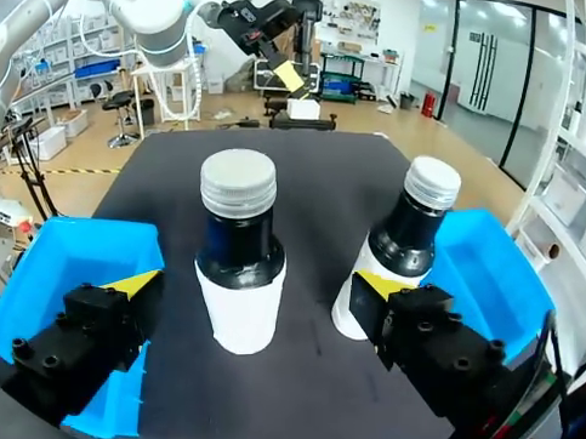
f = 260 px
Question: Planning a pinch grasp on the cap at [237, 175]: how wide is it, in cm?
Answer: I'd say 3.7 centimetres.

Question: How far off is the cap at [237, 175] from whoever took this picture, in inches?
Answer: Its depth is about 4.9 inches.

